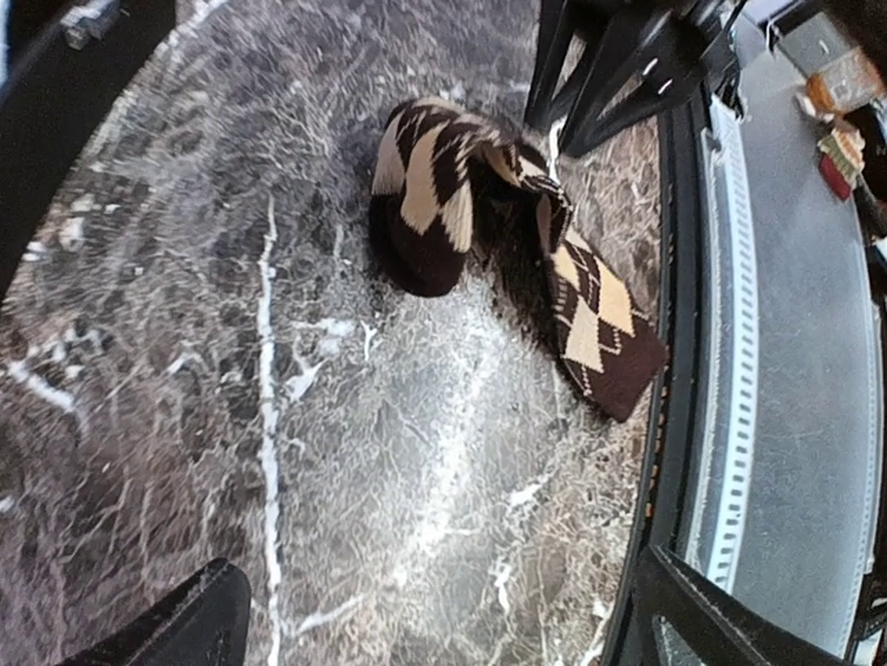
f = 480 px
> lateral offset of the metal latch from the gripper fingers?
137 millimetres left, approximately.
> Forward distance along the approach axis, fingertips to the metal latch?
Approx. 100 millimetres.
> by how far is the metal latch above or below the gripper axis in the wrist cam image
About 149 millimetres up.
